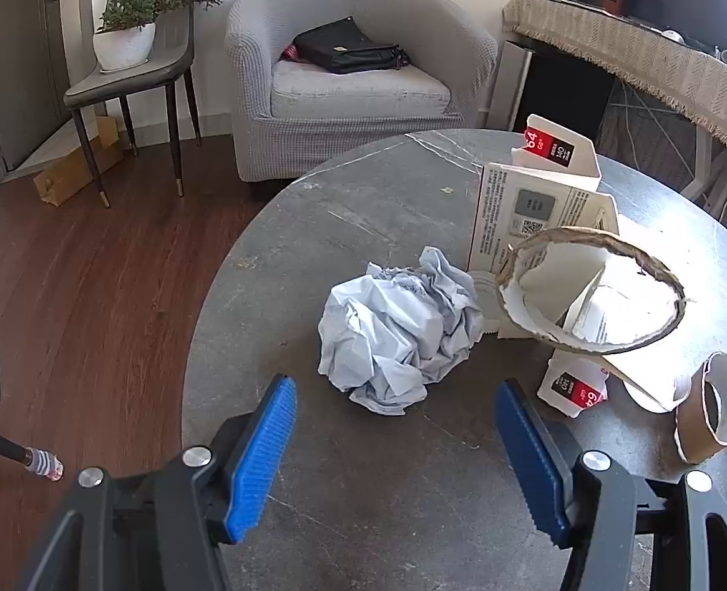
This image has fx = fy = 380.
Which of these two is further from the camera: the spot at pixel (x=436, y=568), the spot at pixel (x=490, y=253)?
spot at pixel (x=490, y=253)

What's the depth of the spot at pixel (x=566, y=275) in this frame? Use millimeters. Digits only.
114

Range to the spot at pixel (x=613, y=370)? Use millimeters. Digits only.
109

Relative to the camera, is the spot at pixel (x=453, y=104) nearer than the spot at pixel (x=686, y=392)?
No.

